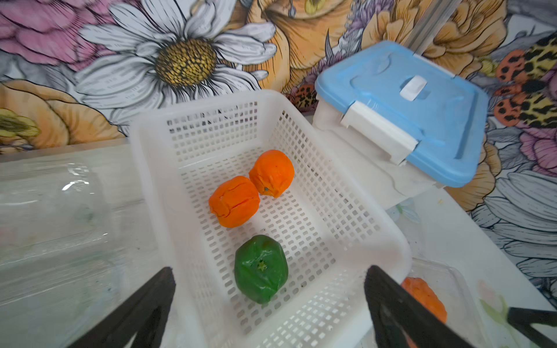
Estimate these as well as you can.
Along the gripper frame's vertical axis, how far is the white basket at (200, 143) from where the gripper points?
Down by 3.3 centimeters
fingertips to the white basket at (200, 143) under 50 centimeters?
Yes
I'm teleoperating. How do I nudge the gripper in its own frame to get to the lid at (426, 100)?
Right by 25.9 centimeters, then up by 3.5 centimeters, then forward by 27.8 centimeters
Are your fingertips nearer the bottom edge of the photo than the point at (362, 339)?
No
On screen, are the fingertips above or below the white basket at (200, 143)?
Below
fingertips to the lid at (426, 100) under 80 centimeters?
Yes
